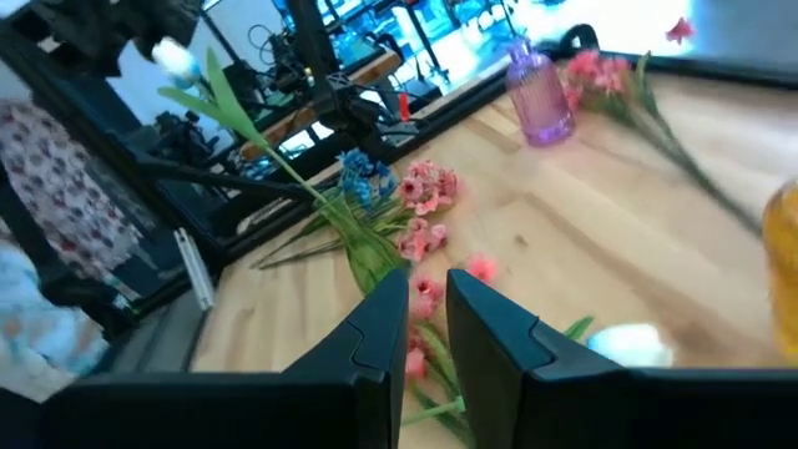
In Hebrew reading order, which of the white tulip at (627, 343) or the yellow vase at (779, 220) would be read last?
the white tulip
With a barrier placed midway between the yellow vase at (779, 220) and the white tulip at (627, 343), which side of it in the image, left or right, would the arm reach to grab the yellow vase at (779, 220)?
right
